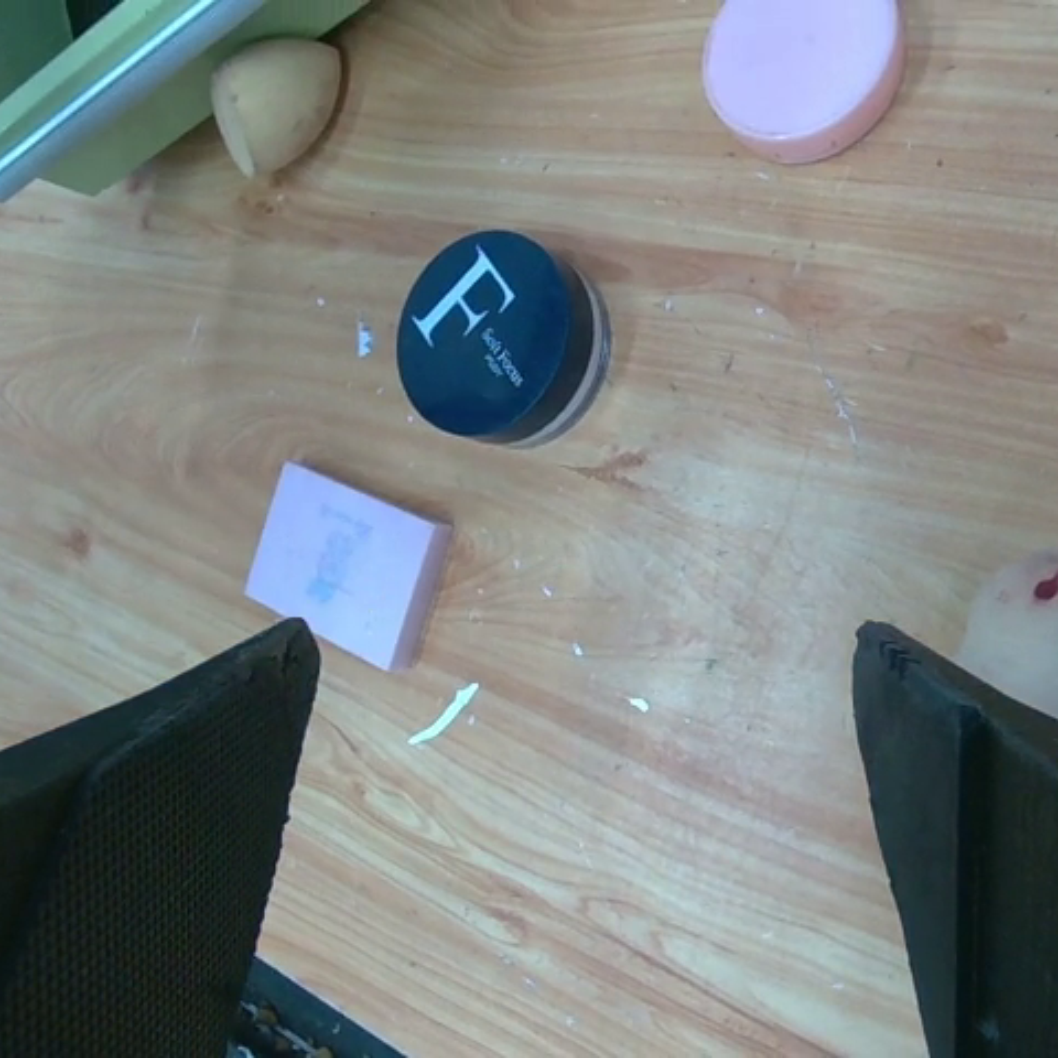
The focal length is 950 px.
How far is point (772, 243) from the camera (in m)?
0.274
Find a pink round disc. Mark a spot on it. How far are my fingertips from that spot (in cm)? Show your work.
Where the fingertips would meet: pixel (586, 648), depth ~ 14.9 cm
Pink round disc: pixel (805, 56), depth ~ 25.5 cm
Forward = object depth - fingertip depth = 25.5 - 14.9 = 10.6 cm
Right of the fingertips ~ 5.5 cm
Down from the fingertips ~ -14.6 cm
Distance = sqrt(forward**2 + right**2 + down**2) = sqrt(10.6**2 + 5.5**2 + (-14.6)**2) = 18.9 cm
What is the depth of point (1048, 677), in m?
0.203
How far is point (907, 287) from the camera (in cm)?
25.5
